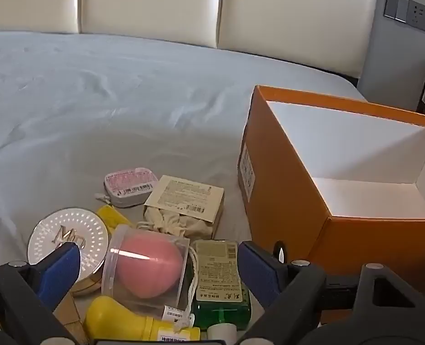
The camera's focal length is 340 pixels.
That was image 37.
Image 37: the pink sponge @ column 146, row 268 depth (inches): 9
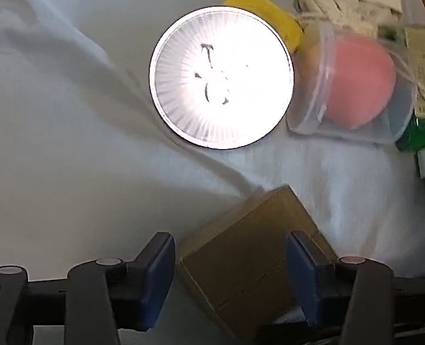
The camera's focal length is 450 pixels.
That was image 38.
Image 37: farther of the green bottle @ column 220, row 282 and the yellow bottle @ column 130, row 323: green bottle
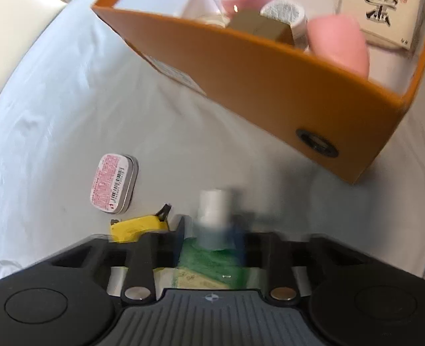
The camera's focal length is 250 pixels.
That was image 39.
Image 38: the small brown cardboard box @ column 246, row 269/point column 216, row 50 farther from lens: point column 216, row 50
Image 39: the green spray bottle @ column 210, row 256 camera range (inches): 5
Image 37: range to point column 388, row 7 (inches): 36
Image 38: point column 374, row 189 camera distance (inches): 10
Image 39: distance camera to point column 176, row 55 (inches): 6
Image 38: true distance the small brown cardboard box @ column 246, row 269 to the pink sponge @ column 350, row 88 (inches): 4
